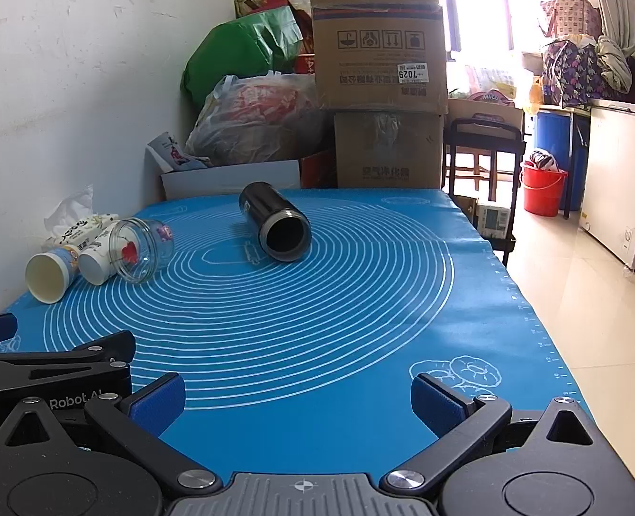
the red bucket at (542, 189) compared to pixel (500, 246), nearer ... Pixel (500, 246)
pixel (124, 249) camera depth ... 418 mm
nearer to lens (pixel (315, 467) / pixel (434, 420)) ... Pixel (434, 420)
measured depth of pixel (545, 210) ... 1924 mm
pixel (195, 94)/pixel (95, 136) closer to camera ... Pixel (95, 136)
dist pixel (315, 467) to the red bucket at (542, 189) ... 2285 mm
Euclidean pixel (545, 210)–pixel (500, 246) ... 1538 mm
